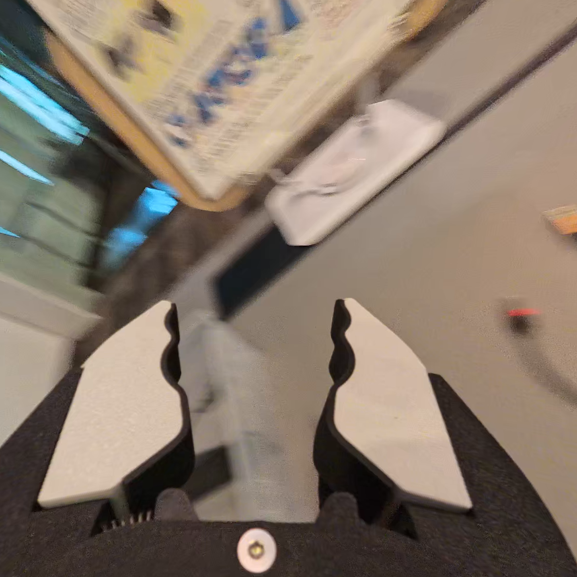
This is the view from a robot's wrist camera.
Question: Checking: how far is the table located at (418, 280) from my camera right now? [centimeters]
Answer: 34.6 cm

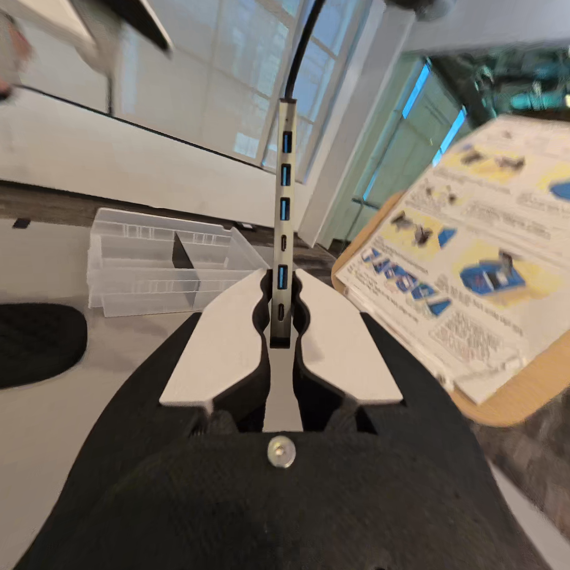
Question: Checking: how far is the slim grey USB hub located at (285, 191) from my camera right now? [centimeters]
Answer: 12.4 cm

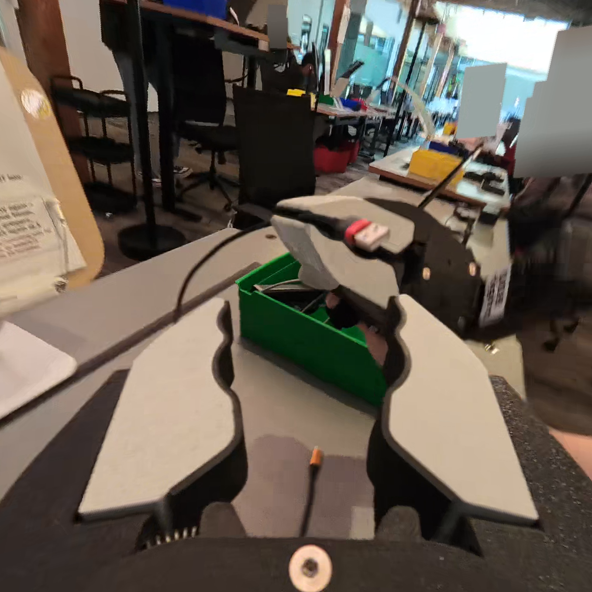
Question: Checking: how far is the spot at pixel (264, 449) from my camera right now? [centimeters]
Answer: 41.4 cm

